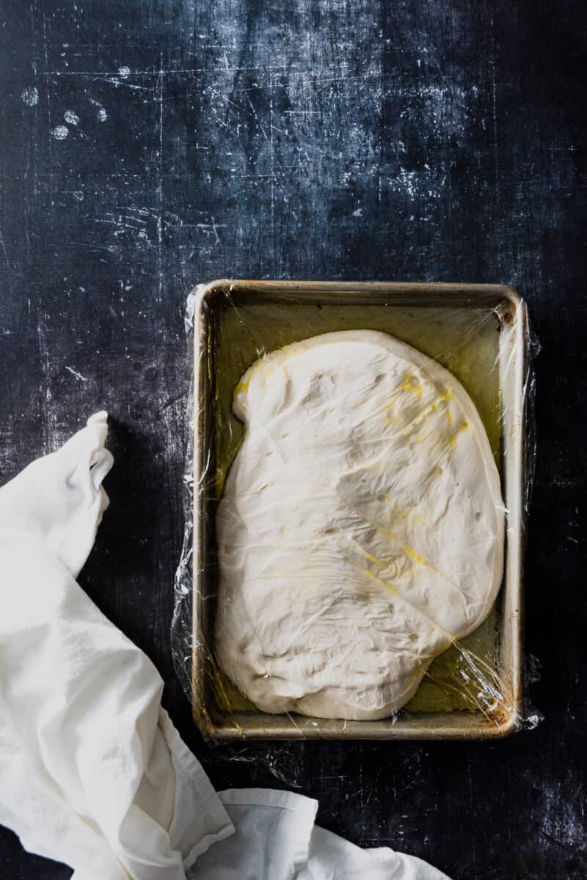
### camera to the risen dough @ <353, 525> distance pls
approximately 72.1 centimeters

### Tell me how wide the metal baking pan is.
approximately 24.0 centimeters

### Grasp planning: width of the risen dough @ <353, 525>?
approximately 20.5 centimeters

